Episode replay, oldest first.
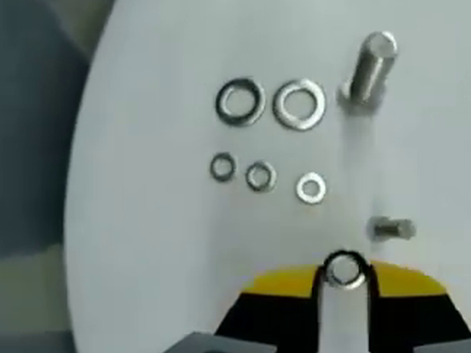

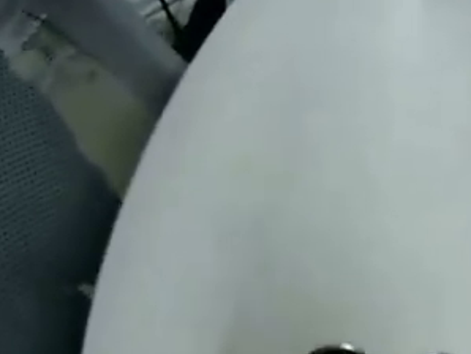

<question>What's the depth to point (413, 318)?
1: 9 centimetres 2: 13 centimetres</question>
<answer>2</answer>
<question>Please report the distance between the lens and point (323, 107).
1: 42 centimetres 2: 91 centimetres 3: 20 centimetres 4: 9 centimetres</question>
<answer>3</answer>
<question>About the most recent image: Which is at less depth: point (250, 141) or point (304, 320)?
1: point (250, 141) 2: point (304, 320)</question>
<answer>2</answer>
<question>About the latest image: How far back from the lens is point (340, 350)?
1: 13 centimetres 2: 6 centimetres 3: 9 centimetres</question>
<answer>1</answer>
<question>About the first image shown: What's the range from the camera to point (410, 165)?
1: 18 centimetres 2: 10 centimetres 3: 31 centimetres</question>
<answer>1</answer>
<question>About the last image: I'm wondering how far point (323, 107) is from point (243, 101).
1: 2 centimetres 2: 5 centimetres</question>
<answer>2</answer>
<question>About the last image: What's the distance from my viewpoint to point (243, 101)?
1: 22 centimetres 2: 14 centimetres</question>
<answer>1</answer>
